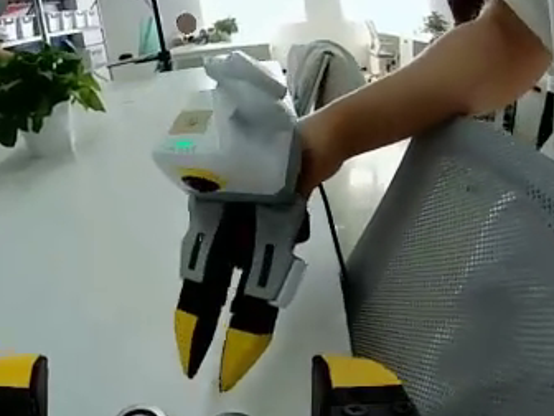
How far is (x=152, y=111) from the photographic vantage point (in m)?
1.000

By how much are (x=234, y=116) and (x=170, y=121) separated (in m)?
0.772

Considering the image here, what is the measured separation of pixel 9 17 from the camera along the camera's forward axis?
2.294m

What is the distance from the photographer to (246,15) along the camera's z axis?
4960mm

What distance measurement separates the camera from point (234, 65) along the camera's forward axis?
16.3cm

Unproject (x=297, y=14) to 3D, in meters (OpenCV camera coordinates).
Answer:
(0.479, -3.064, 4.996)

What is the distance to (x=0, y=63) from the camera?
0.589 meters

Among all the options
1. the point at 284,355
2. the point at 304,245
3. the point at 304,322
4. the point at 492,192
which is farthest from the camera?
the point at 304,245

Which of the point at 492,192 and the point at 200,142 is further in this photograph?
the point at 492,192

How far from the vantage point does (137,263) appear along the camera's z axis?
0.376m

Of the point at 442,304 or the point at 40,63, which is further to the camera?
the point at 40,63

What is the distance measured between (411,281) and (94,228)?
15.96 inches

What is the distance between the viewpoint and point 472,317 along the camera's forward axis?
199 mm

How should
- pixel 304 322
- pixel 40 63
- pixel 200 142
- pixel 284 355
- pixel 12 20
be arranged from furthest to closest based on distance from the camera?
1. pixel 12 20
2. pixel 40 63
3. pixel 304 322
4. pixel 284 355
5. pixel 200 142

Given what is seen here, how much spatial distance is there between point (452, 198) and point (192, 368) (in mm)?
232

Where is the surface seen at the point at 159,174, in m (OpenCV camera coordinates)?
(-0.207, -0.060, 0.588)

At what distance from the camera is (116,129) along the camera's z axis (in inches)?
33.69

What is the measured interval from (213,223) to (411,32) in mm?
6055

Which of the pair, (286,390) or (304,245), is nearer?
(286,390)

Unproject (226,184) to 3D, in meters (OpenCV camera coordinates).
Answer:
(-0.027, -0.013, 0.189)

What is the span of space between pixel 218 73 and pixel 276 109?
3.5 cm

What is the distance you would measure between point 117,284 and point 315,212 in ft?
0.870

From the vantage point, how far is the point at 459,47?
246 mm
